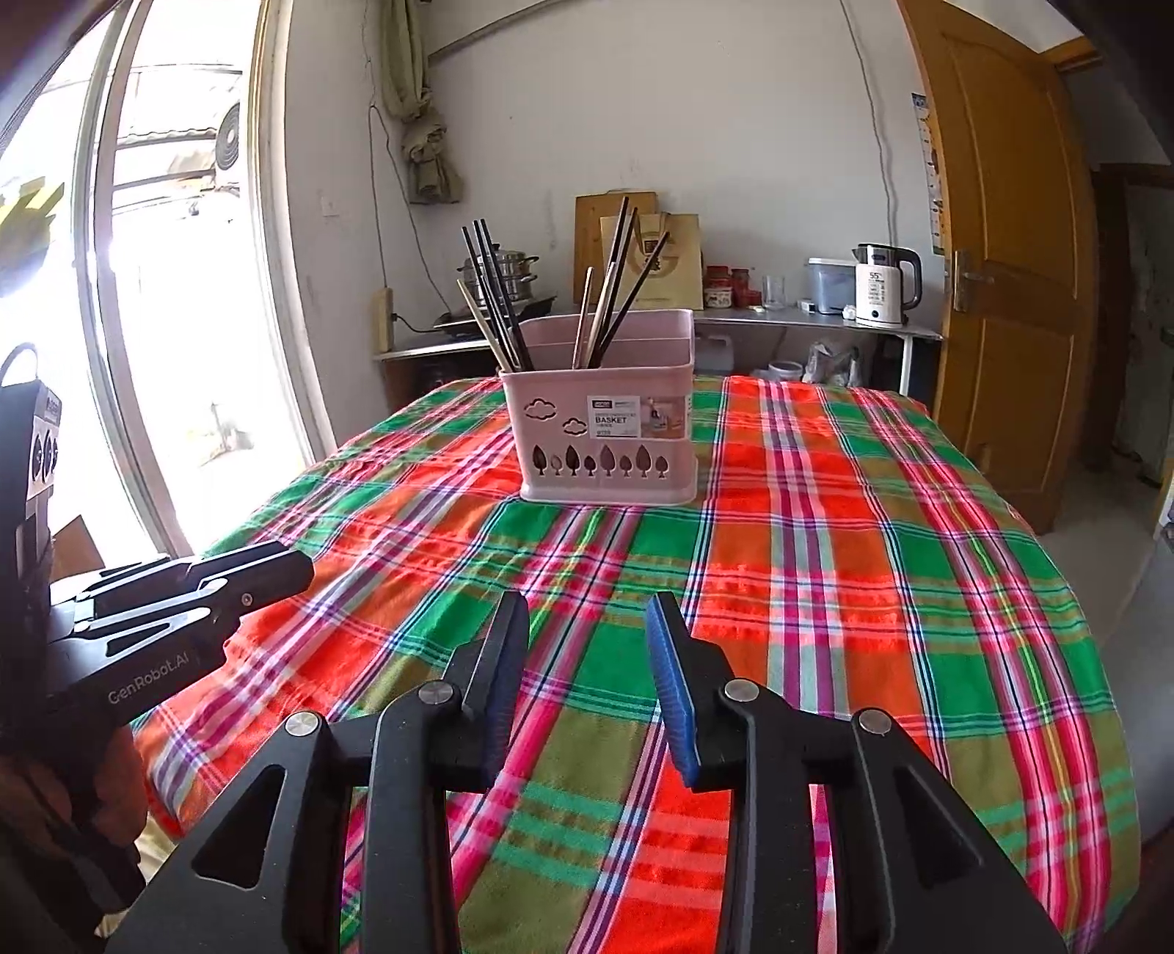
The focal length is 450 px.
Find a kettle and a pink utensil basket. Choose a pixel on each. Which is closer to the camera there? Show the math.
Kettle: pixel (882, 303), depth ≈ 95.4 cm
Pink utensil basket: pixel (605, 435), depth ≈ 33.7 cm
Compare the depths: 33.7 < 95.4
Closer: pink utensil basket
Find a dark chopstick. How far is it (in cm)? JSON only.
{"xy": [515, 326], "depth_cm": 35.4}
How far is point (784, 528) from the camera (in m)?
0.297
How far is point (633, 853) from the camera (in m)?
0.131
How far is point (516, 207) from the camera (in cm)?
153.9
